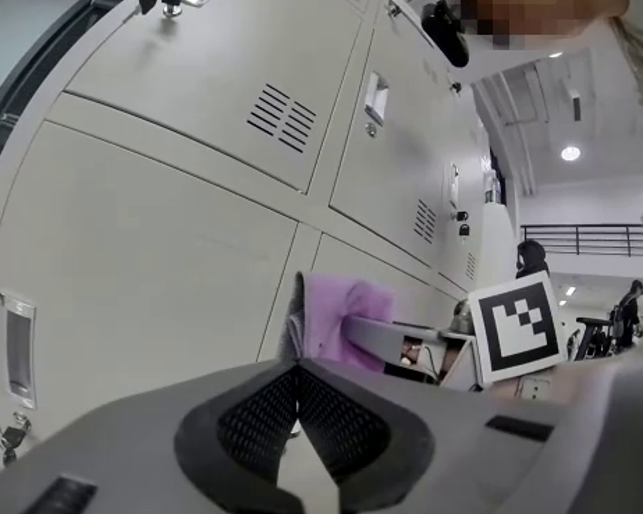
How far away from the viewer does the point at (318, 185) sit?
about 0.22 m
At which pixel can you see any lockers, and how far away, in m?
(171, 216), 0.14 m
